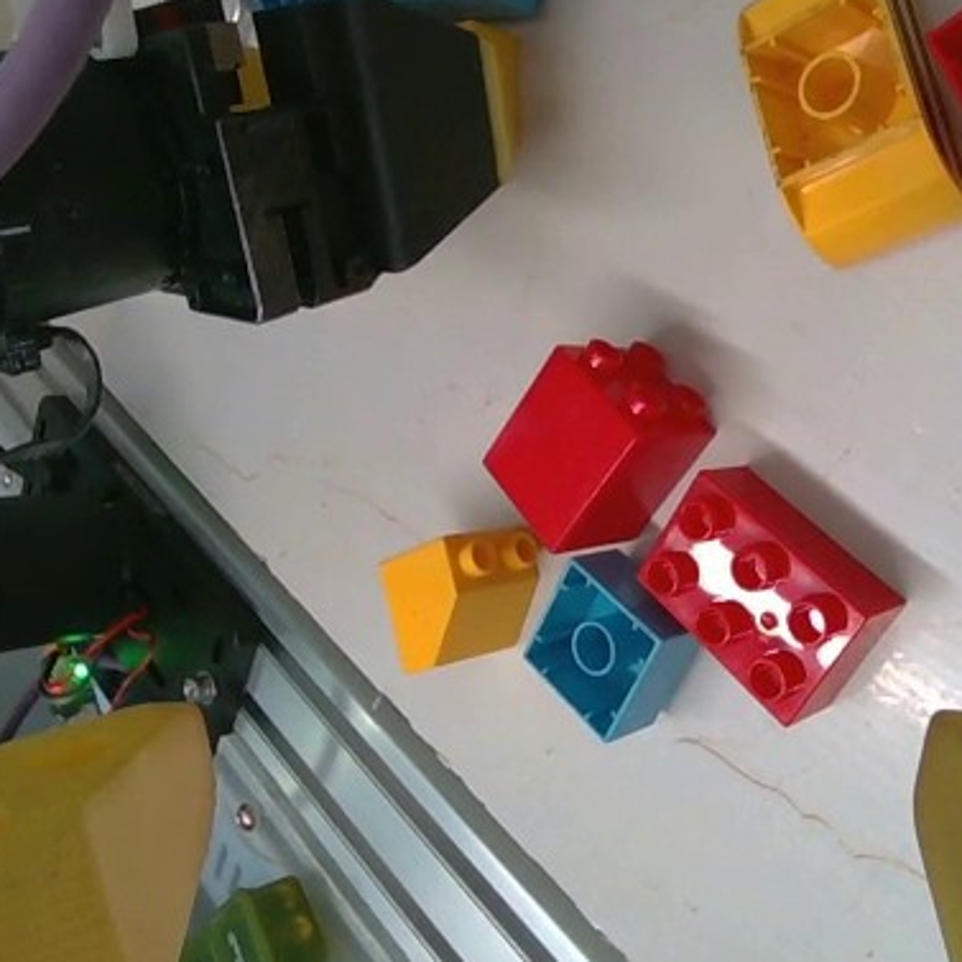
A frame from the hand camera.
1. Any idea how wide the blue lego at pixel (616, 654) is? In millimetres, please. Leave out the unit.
37
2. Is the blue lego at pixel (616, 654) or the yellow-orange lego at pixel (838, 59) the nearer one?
yellow-orange lego
